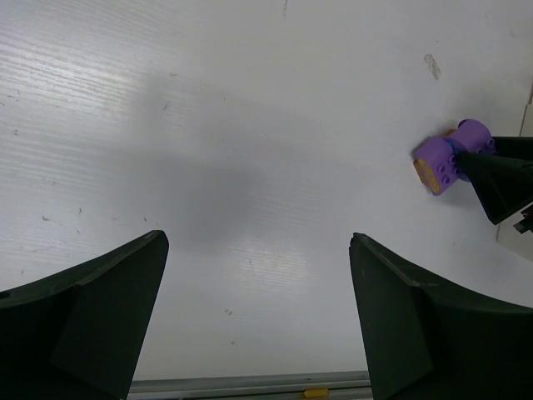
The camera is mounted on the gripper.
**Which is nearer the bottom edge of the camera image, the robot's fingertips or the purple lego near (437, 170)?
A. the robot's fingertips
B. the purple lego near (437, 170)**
A. the robot's fingertips

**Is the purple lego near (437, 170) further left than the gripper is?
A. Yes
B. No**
B. No

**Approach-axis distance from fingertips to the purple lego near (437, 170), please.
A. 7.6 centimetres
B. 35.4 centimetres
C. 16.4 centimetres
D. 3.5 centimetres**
C. 16.4 centimetres

